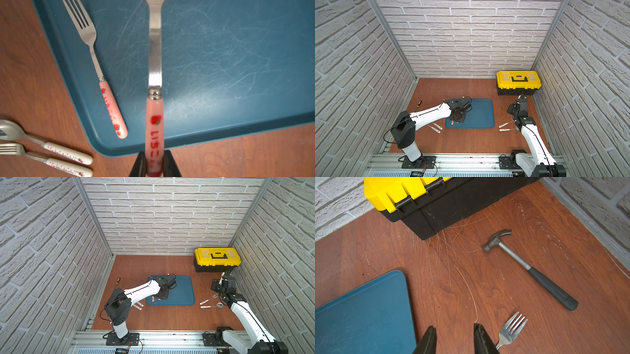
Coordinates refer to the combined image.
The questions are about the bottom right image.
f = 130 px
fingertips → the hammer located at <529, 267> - 18.9cm
